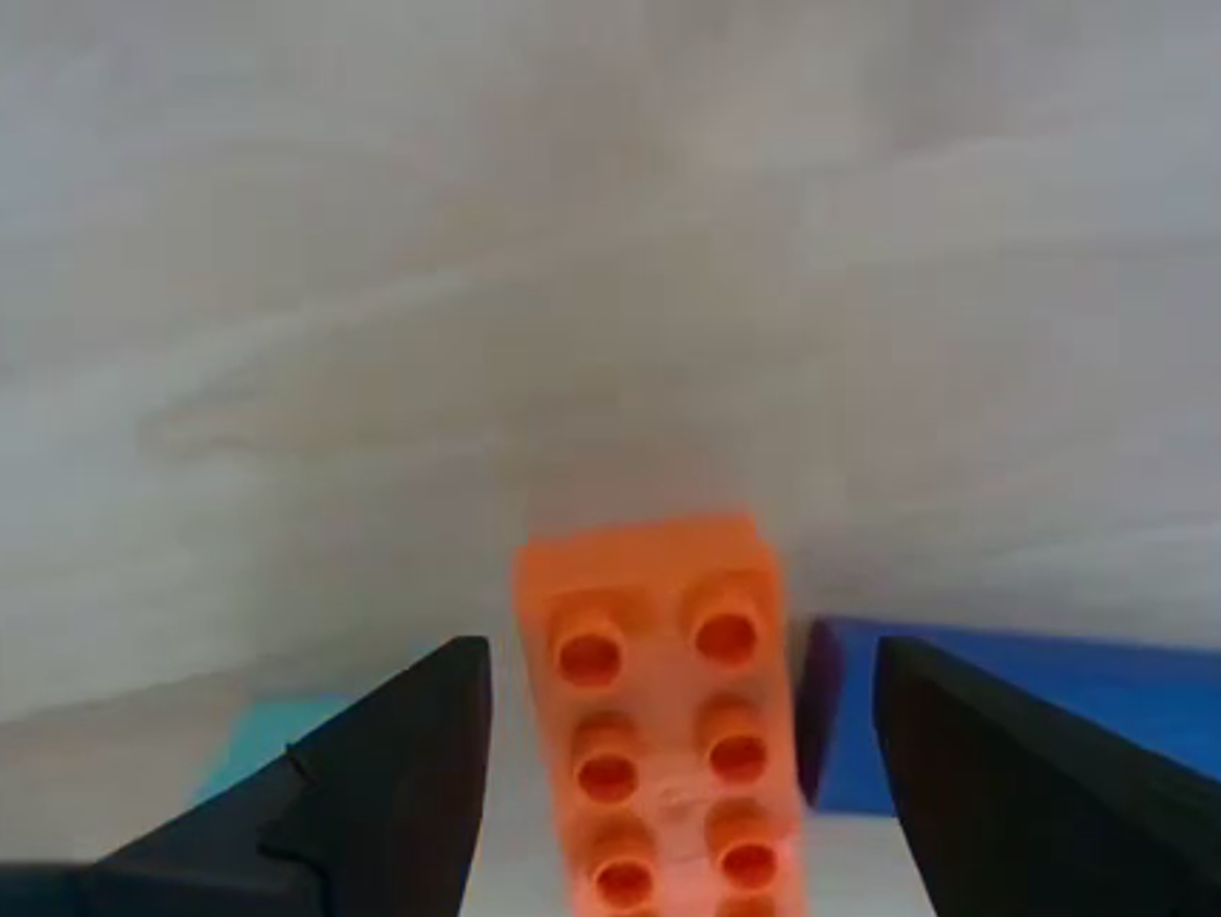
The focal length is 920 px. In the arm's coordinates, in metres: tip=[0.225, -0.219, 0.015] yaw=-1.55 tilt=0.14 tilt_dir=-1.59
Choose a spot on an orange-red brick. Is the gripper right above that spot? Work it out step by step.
Orange-red brick: pixel (665, 745)
Where the gripper would land: (645, 629)
Offset right in the picture ~ 0.003 m
Offset up in the picture ~ -0.018 m
Picture right, in the arm's axes = (cos(yaw), sin(yaw)) = (cos(-1.55), sin(-1.55)) = (0.021, -1.000)
Picture up, in the arm's axes = (-sin(yaw), cos(yaw)) = (1.000, 0.021)
Move = offset right * picture right + offset up * picture up = 0.003 * (0.021, -1.000) + (-0.018) * (1.000, 0.021) = (-0.018, -0.003) m
Target = tip + move = (0.225, -0.219) + (-0.018, -0.003) = (0.207, -0.222) m
Distance to move = sqrt((-0.018)**2 + (-0.003)**2) = 0.018 m
Lined up (within 0.02 m)? 0.018 < 0.02, so yes
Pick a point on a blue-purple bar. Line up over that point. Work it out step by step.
Blue-purple bar: pixel (1216, 722)
Where the gripper would land: (645, 629)
Offset right in the picture ~ 0.103 m
Offset up in the picture ~ -0.033 m
Picture right, in the arm's axes = (cos(yaw), sin(yaw)) = (cos(-1.55), sin(-1.55)) = (0.021, -1.000)
Picture up, in the arm's axes = (-sin(yaw), cos(yaw)) = (1.000, 0.021)
Move = offset right * picture right + offset up * picture up = 0.103 * (0.021, -1.000) + (-0.033) * (1.000, 0.021) = (-0.031, -0.104) m
Target = tip + move = (0.225, -0.219) + (-0.031, -0.104) = (0.194, -0.323) m
Distance to move = sqrt((-0.031)**2 + (-0.104)**2) = 0.109 m
Lined up before moving (within 0.02 m)? 0.109 >= 0.02, so no
